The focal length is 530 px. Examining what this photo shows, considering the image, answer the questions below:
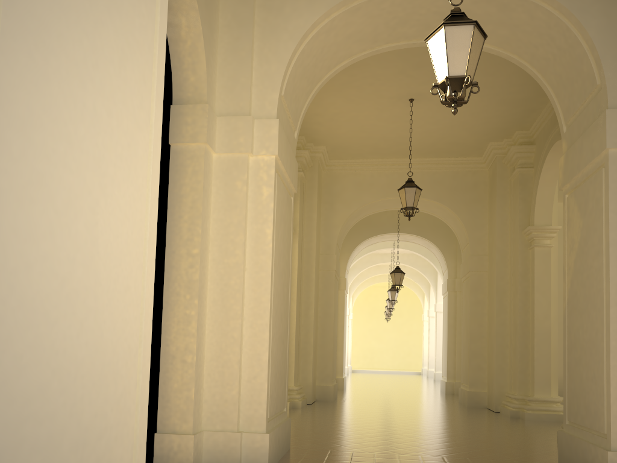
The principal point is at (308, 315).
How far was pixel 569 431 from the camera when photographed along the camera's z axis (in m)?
6.56

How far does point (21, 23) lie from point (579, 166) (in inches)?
246

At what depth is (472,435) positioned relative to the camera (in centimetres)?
893

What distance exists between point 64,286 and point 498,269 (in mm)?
12279

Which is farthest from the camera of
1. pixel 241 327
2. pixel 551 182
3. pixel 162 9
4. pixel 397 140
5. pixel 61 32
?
pixel 397 140

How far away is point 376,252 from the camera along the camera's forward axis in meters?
27.8

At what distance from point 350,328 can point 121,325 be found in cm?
3320

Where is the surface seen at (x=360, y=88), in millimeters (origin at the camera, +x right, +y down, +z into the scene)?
(1030, -4530, 10545)

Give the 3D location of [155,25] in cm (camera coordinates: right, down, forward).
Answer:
(-84, -159, 288)

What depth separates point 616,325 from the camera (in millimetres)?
5466

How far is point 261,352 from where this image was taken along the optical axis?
5936mm

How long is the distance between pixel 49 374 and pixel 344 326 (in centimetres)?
1750

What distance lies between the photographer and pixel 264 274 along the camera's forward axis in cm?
599

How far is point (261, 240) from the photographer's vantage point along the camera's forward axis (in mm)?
6025

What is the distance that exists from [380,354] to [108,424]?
127 ft

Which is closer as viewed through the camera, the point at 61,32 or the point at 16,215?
the point at 16,215

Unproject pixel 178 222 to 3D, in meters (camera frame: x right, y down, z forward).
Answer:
(-1.41, -1.02, 5.75)

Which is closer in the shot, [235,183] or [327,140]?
[235,183]

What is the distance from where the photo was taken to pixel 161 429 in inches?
221

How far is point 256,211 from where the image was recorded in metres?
6.06

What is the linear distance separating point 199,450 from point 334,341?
372 inches

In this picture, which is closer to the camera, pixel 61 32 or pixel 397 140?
pixel 61 32

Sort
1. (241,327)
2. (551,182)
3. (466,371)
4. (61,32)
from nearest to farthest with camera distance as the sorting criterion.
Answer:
(61,32)
(241,327)
(551,182)
(466,371)
